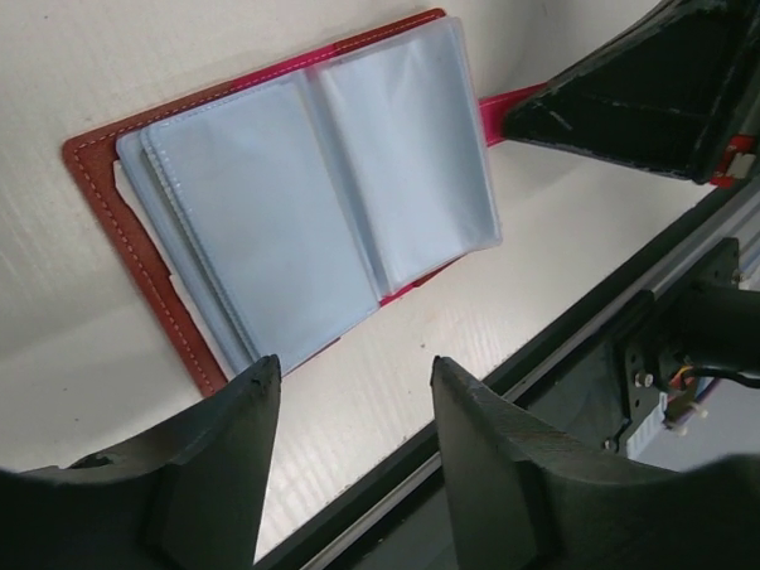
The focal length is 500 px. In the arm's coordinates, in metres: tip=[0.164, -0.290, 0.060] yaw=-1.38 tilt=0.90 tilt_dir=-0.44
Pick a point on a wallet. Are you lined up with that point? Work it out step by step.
Wallet: pixel (308, 188)
Going straight down, the gripper lands at: (287, 338)
Error right in the picture: about 0.009 m
Error up in the picture: about 0.054 m
Picture right, in the arm's axes = (cos(yaw), sin(yaw)) = (cos(-1.38), sin(-1.38)) = (0.190, -0.982)
Picture up, in the arm's axes = (-sin(yaw), cos(yaw)) = (0.982, 0.190)
Move = error right * picture right + error up * picture up = 0.009 * (0.190, -0.982) + 0.054 * (0.982, 0.190) = (0.055, 0.001) m
New position = tip + move = (0.164, -0.290) + (0.055, 0.001) = (0.219, -0.289) m
Distance to move = sqrt(0.055^2 + 0.001^2) = 0.055 m
Lined up (within 0.02 m)? 0.055 >= 0.02, so no
